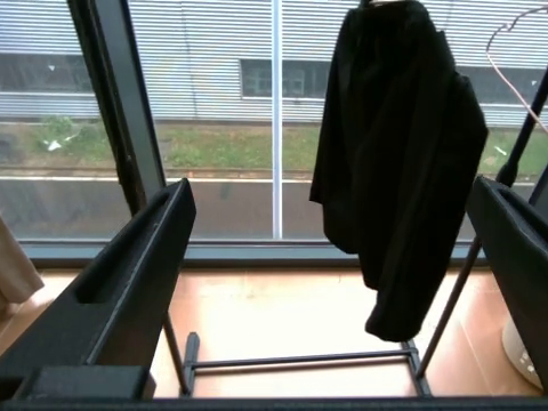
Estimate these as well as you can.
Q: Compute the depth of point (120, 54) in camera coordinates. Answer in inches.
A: about 36.7 inches
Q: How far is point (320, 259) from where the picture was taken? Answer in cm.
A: about 150.7 centimetres
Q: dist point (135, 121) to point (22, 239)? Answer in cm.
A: about 91.2 centimetres
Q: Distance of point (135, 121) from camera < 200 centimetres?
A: yes
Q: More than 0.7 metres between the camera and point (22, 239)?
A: yes
